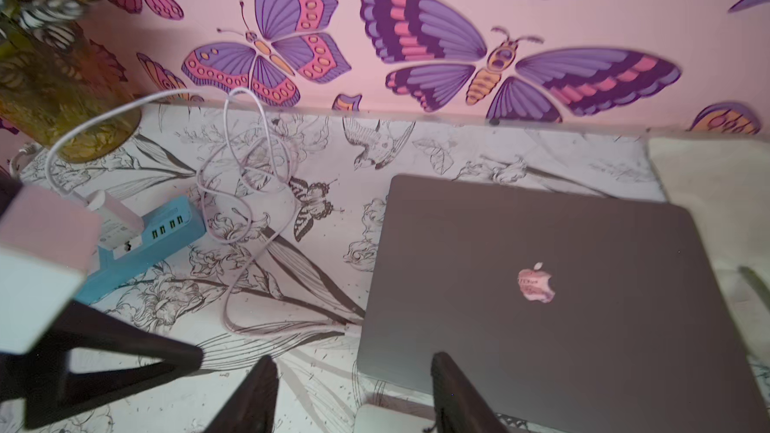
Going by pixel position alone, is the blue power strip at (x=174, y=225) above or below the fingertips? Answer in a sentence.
In the picture, the blue power strip at (x=174, y=225) is above the fingertips.

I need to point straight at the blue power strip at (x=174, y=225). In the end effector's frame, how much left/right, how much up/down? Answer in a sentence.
Shift 218 millimetres to the left and 89 millimetres down.

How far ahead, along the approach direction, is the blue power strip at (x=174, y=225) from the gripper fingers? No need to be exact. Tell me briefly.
Approximately 240 millimetres.

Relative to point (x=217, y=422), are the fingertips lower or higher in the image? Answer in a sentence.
In the image, the fingertips appear higher than point (x=217, y=422).

